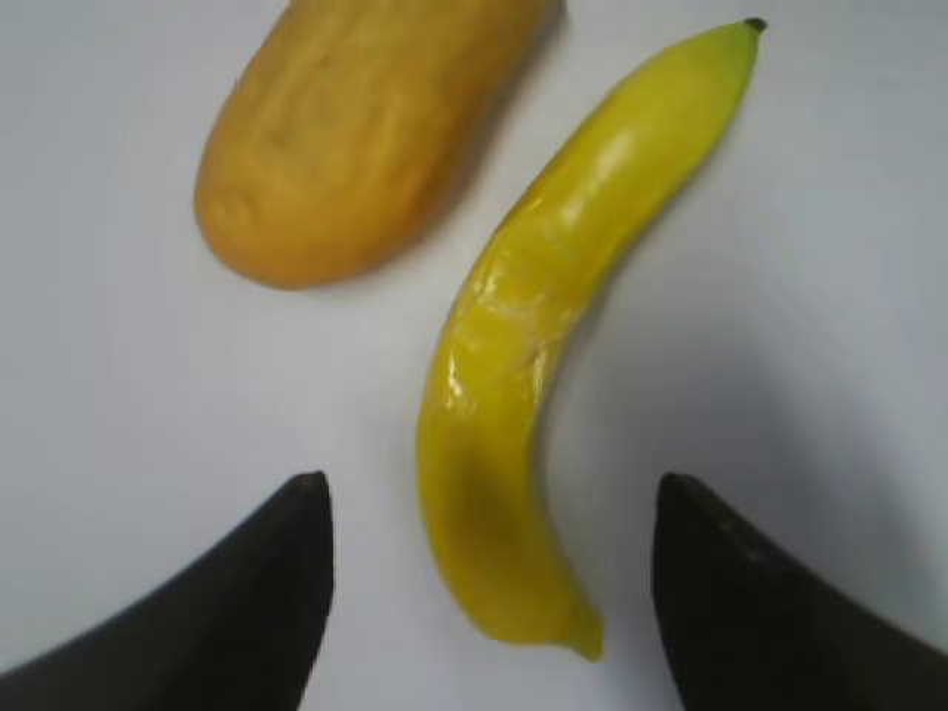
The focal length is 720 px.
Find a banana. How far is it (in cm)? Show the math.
Pixel: (519, 356)
Endpoints: (484, 633), (629, 75)
Span in pixels = sqrt((629 - 484)^2 + (633 - 75)^2) = 577 px
True span: about 14.9 cm
Depth = focal length * true span / span in pixels = 720 * 14.9 / 577 = 18.6 cm
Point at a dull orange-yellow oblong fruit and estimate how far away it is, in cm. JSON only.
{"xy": [356, 134], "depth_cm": 16.1}
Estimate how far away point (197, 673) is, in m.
0.068
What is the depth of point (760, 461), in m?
0.196
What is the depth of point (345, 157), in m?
0.162
